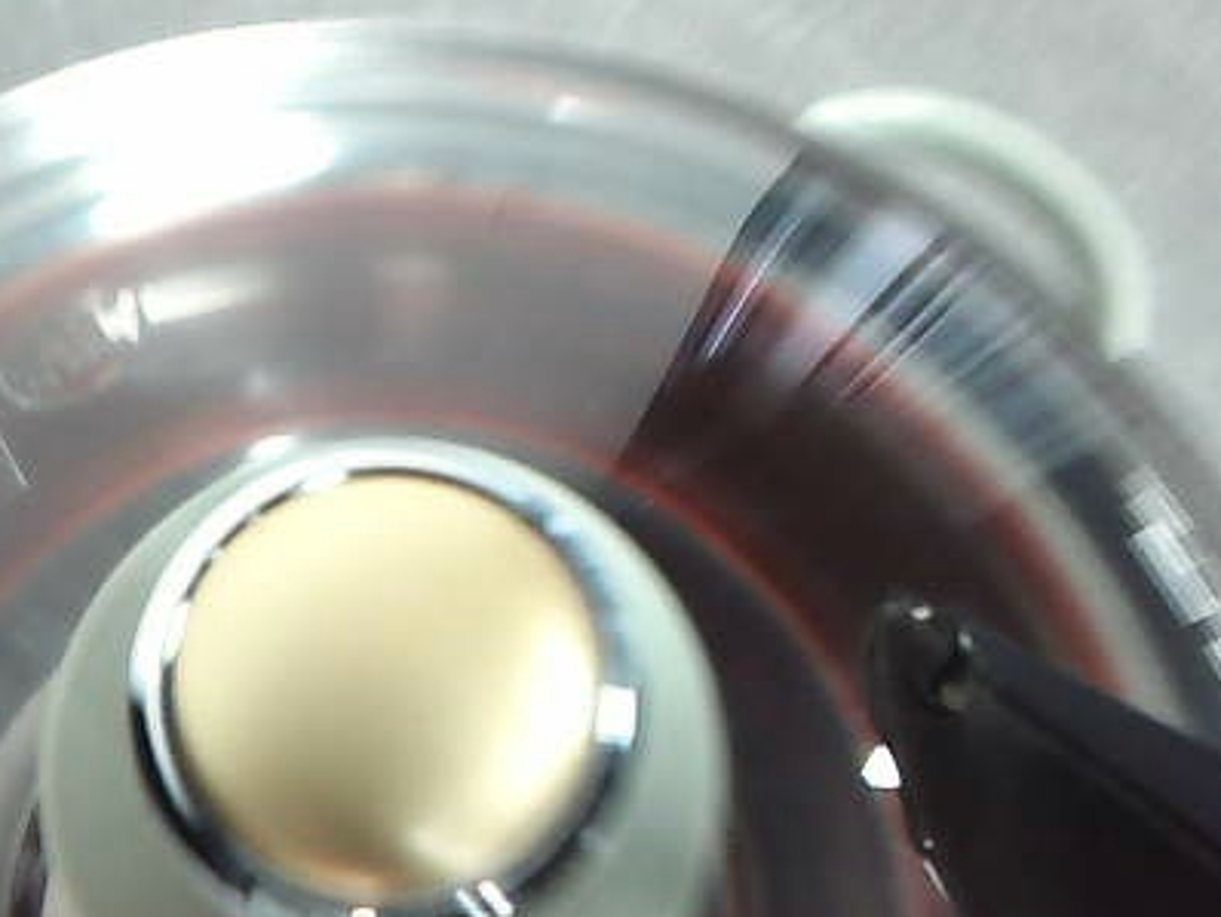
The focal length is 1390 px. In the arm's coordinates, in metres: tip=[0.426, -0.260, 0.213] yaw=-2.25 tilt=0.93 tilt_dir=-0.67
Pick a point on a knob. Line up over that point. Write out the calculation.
Knob: pixel (385, 688)
Going straight down, the gripper lands at: (405, 644)
Offset right in the image ≈ -0.002 m
Offset up in the image ≈ -0.005 m
Image right, in the arm's axes = (cos(yaw), sin(yaw)) = (cos(-2.25), sin(-2.25)) = (-0.628, -0.778)
Image up, in the arm's axes = (-sin(yaw), cos(yaw)) = (0.778, -0.628)
Move = offset right * image right + offset up * image up = -0.002 * (-0.628, -0.778) + (-0.005) * (0.778, -0.628) = (-0.003, 0.005) m
Goal = tip + move = (0.426, -0.260) + (-0.003, 0.005) = (0.423, -0.255) m
Distance to move = sqrt((-0.003)^2 + 0.005^2) = 0.006 m
Lined up before the move (within 0.02 m)? 0.006 < 0.02, so yes
